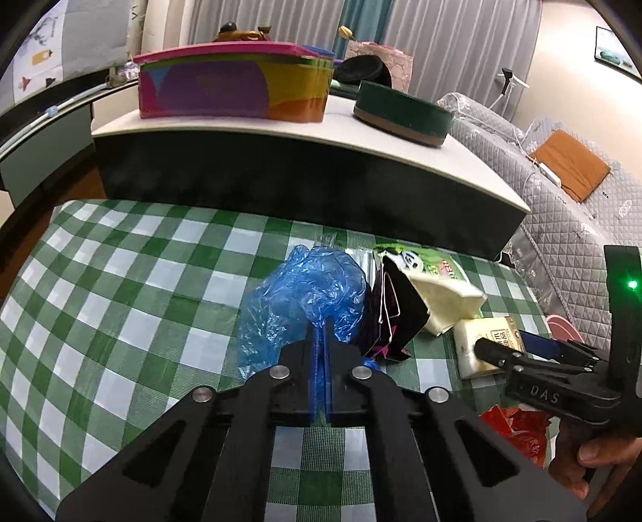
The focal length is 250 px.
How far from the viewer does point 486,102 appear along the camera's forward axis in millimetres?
1465

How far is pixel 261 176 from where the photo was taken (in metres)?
0.234

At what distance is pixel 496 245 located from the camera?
11.20 inches

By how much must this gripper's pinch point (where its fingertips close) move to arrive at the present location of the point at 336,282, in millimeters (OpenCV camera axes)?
(8, -24, 3)

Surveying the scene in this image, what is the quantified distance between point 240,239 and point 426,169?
0.200 m

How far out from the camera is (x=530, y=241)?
0.660 meters

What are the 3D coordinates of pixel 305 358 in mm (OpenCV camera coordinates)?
(-6, 36, 87)

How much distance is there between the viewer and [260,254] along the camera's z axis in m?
0.228

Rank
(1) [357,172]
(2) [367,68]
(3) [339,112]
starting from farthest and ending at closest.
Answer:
(2) [367,68], (3) [339,112], (1) [357,172]

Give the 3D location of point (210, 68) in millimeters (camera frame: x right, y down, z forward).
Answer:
(-113, -197, 176)

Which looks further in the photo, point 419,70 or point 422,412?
point 419,70

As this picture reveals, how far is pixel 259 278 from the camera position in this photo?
8.22 inches

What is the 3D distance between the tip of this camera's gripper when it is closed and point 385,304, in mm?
41

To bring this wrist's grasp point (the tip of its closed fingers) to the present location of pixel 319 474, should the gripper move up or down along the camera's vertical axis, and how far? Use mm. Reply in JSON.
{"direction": "down", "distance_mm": 97}

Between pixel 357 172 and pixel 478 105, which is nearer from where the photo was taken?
pixel 357 172

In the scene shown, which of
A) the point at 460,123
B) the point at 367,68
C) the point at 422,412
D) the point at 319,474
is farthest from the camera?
the point at 460,123

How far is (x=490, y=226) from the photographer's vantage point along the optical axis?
262 mm

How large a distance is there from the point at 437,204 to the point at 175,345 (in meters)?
0.283

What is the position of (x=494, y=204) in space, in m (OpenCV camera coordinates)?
(0.210, -0.069, 0.239)

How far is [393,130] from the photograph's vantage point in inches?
10.61

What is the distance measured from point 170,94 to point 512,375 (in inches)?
15.86

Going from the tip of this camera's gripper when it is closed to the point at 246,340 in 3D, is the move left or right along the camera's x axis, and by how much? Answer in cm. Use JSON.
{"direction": "left", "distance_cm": 4.2}

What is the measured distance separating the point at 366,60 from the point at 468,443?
2.372ft

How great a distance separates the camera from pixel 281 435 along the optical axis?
0.126 meters

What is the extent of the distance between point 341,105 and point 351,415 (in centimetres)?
44.6

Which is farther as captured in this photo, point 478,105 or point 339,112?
point 478,105

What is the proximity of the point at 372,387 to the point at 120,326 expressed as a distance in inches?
7.60
